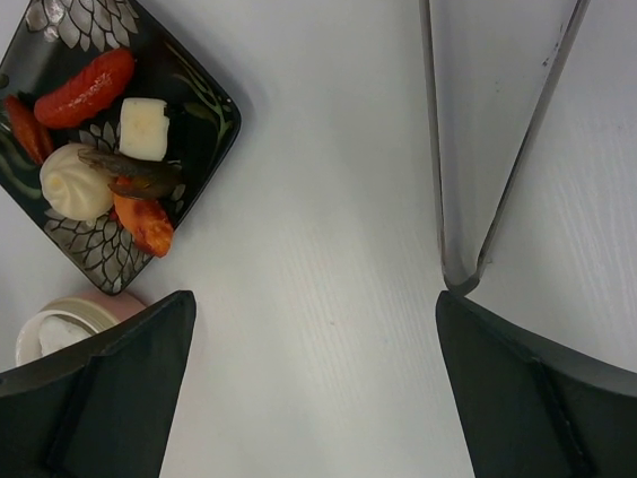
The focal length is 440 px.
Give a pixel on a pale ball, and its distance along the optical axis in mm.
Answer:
(76, 182), 321 mm

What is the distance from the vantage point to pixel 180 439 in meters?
0.393

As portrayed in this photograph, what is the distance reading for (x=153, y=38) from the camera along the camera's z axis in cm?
30.5

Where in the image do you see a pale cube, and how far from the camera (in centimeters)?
(142, 128), 30.6 centimeters

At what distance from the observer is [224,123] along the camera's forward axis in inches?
11.78

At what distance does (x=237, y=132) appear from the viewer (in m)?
0.291

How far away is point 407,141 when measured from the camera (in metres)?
0.285

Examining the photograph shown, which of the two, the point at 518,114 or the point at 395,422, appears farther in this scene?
the point at 395,422

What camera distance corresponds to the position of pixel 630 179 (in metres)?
0.251

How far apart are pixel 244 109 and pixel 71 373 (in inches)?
10.27

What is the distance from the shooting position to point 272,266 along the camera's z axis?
1.086 feet

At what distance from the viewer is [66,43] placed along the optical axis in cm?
33.3

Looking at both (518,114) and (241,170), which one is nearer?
(518,114)

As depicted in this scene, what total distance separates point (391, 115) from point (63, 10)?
255 millimetres

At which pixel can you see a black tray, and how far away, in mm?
(204, 92), 302 mm

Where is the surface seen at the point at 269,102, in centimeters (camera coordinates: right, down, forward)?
(-3.4, -9.5, 30.7)

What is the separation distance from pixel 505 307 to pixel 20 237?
0.415m

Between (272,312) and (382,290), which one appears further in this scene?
(272,312)

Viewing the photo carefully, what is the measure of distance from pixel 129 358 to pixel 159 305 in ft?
0.101

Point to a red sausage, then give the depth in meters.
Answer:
[87,86], 0.309 meters

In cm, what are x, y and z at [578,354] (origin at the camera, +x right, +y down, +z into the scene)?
(5.5, 2.4, 9.2)
